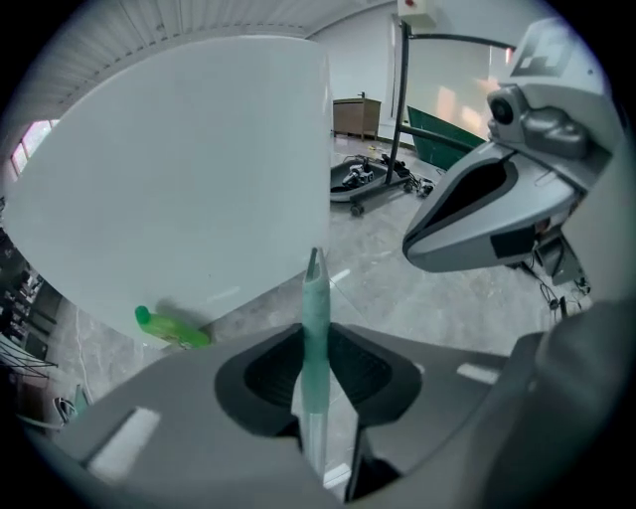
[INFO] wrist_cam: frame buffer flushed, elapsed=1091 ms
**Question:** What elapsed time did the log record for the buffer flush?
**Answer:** The log recorded an elapsed time of 1091 ms.

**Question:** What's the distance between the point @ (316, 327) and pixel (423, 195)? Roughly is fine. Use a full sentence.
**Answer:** Measured point to point, the point @ (316, 327) and pixel (423, 195) are 1103 millimeters apart.

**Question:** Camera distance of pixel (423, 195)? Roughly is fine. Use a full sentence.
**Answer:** The image puts pixel (423, 195) at a depth of 826 millimeters.

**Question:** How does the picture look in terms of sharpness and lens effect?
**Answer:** Slightly soft, with strong fisheye distortion.

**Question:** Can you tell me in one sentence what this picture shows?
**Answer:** A wide-angle view from a robot's gripper shows its jaws around a pale green, stick-like object, with a white table and another robot gripper nearby.

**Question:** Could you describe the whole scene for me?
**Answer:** A gripper in the foreground has a pale green, stick-like object between its dark-padded jaws, and a second grey and white gripper reaches in from the right. A large white table fills the left side, with a bright green bottle-like item near its edge. Behind are a shiny grey floor, a dark wheeled stand and a brown wooden cabinet.

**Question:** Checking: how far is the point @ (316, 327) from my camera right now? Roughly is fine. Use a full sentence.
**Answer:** The point @ (316, 327) appears at a camera distance of 101 millimeters.

